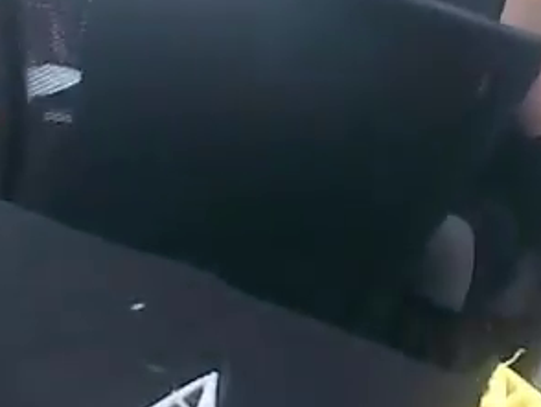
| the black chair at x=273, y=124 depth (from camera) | 70.3 centimetres |
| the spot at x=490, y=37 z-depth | 65.5 centimetres |
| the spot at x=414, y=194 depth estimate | 73.2 centimetres |
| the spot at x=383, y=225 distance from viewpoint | 75.1 centimetres |
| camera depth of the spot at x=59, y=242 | 53.3 centimetres |
